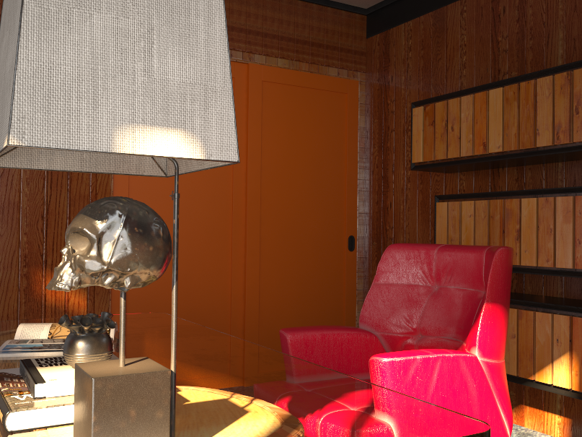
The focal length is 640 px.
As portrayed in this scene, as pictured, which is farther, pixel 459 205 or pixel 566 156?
pixel 459 205

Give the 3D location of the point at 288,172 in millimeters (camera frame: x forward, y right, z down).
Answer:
(4239, -14, -306)

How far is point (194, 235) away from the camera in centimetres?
393

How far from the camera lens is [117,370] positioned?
0.99m

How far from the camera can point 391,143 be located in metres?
4.28

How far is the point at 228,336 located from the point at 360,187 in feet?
8.26

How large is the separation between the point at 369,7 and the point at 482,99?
1630 millimetres

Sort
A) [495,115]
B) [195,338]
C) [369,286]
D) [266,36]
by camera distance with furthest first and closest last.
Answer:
[369,286]
[266,36]
[495,115]
[195,338]

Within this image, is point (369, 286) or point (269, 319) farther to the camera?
point (369, 286)

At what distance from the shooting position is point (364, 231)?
4.52 meters

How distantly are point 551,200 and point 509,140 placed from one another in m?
0.38

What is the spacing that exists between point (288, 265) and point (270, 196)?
473 millimetres

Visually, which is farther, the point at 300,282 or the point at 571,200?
the point at 300,282

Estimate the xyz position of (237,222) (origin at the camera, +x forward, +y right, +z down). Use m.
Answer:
(4.06, -0.34, 0.03)

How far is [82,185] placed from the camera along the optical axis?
3.54m

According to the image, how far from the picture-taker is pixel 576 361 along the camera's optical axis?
2694 mm

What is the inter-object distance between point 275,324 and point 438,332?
6.56ft

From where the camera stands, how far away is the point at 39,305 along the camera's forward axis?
3419 millimetres

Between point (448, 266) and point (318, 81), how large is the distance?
92.2 inches

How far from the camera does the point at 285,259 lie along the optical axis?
166 inches

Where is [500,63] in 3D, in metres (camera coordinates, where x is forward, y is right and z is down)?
(3.49, 1.15, -0.85)

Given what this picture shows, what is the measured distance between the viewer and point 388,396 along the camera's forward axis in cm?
139

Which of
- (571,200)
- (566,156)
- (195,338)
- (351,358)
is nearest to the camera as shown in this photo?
(195,338)
